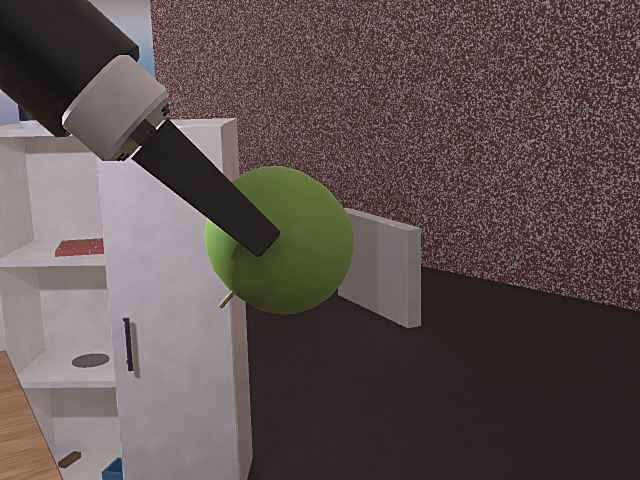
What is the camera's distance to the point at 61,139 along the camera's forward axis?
80.01 inches

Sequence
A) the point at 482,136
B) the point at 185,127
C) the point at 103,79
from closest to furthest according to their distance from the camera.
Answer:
1. the point at 103,79
2. the point at 185,127
3. the point at 482,136

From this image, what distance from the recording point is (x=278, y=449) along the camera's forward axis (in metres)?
2.239

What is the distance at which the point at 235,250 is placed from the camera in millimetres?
378

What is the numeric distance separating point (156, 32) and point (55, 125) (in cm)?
563.8

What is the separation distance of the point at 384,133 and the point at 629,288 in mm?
1516

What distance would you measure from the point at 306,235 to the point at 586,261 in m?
3.363

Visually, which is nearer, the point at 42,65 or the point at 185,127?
the point at 42,65

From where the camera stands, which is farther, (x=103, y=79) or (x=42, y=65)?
(x=42, y=65)

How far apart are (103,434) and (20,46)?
6.559ft

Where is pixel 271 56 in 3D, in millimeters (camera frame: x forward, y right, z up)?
(4851, -292, 1106)

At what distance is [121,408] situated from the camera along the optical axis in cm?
179.7

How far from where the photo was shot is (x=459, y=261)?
13.273 feet

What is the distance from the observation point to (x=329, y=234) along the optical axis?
15.06 inches

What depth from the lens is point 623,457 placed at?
84.35 inches

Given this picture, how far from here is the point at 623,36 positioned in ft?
10.635

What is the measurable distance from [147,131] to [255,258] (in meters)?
0.080

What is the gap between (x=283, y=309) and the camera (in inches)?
15.53

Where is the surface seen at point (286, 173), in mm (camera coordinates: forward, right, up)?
(393, -16, 32)

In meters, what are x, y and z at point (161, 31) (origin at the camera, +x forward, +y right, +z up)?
(5.677, -1.118, 1.471)

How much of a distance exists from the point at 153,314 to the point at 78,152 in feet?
1.707

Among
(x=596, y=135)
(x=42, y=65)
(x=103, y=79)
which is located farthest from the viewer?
(x=596, y=135)
